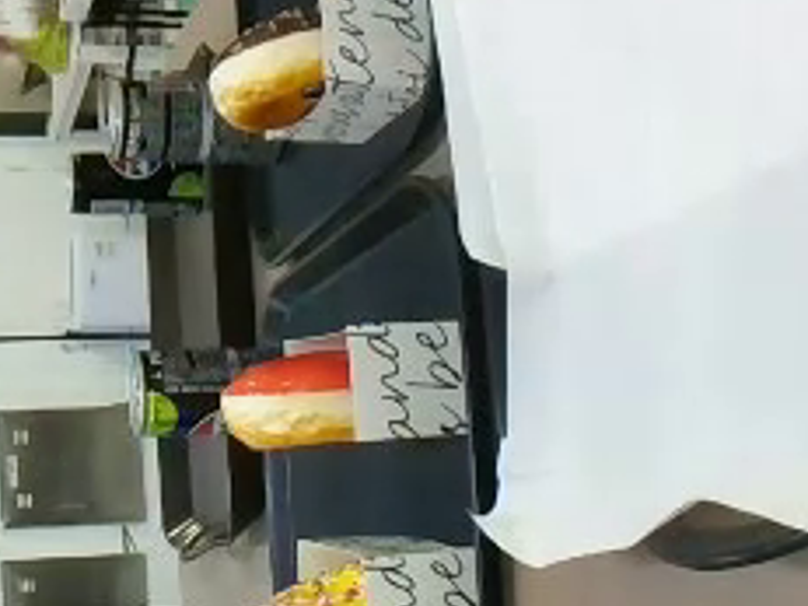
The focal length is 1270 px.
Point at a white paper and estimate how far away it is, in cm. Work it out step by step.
Pixel: (410, 373)
Edges: (351, 381), (466, 381)
Size in the image = 466 - 351 = 115 px
Real size ~ 5.2 cm
Depth = focal length * real size / size in the image = 1270 * 5.2 / 115 = 57.4 cm
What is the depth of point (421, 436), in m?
0.572
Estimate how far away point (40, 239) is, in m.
3.850
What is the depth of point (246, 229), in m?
0.936
